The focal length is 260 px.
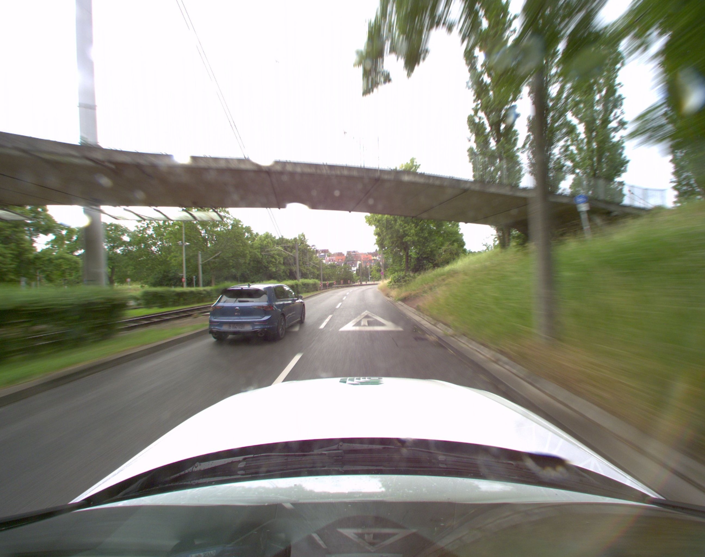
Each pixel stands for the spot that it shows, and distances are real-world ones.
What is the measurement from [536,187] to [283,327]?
20.3 feet

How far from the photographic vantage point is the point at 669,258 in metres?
4.69

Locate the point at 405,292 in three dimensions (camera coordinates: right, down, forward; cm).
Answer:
(285, 90, 1577)

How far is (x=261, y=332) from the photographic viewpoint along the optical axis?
18.7 ft

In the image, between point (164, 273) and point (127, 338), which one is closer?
point (127, 338)

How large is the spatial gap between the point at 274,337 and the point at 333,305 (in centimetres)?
1046

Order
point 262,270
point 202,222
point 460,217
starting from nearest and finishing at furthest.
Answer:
point 202,222 → point 460,217 → point 262,270

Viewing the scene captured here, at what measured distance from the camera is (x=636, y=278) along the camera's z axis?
4871mm

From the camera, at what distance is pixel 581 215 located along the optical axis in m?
13.8

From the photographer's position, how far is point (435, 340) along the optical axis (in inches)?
253

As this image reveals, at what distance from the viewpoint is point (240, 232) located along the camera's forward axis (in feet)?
162

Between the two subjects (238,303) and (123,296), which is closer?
(238,303)

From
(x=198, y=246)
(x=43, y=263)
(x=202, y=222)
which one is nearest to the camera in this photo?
(x=202, y=222)

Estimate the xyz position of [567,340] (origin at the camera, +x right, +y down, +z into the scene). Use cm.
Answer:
(277, 83, 348)

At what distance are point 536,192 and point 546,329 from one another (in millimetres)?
2028

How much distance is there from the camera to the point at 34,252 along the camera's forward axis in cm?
2876

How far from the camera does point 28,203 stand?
1128 centimetres

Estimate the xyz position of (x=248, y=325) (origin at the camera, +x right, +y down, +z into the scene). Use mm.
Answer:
(-2298, 1017, 5549)

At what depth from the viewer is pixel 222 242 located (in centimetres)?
4777

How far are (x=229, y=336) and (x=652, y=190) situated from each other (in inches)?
886

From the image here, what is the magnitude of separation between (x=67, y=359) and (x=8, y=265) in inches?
1426

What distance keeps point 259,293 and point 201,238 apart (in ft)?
163

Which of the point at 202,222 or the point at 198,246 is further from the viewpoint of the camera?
the point at 198,246
